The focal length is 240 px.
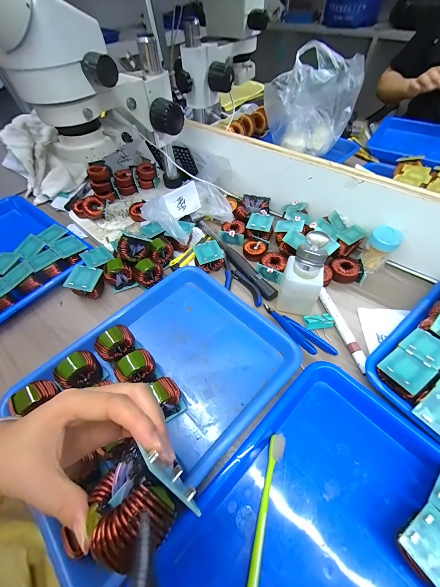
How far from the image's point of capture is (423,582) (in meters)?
0.219

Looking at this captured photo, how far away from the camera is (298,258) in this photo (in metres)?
0.335

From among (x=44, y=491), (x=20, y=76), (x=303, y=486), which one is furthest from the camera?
(x=20, y=76)

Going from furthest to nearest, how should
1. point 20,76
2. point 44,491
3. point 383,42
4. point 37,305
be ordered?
point 383,42 → point 37,305 → point 20,76 → point 44,491

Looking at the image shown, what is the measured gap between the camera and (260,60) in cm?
131.8

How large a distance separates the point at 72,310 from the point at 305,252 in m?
0.391

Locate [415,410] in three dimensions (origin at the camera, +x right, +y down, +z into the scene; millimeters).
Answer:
(222, 133, 274)

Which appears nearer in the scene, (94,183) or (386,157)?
(94,183)

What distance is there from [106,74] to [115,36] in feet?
4.251

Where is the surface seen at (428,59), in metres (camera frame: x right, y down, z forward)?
(0.674, -0.759, 0.783)

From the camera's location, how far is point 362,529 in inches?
9.49

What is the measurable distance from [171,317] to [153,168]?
1.220 ft

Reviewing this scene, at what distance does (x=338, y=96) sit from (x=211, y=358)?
0.673 m

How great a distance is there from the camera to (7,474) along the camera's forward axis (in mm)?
150

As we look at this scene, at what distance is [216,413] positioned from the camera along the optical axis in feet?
1.010

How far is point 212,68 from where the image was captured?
1.722 feet

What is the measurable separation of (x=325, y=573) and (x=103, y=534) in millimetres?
241

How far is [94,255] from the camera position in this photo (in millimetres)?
432

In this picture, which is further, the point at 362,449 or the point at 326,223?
the point at 326,223

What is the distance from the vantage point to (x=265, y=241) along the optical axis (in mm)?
469

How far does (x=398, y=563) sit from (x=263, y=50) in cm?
188.8

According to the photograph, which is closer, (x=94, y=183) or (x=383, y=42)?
(x=94, y=183)

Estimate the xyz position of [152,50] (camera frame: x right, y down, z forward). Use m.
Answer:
(-0.114, -0.412, 0.410)
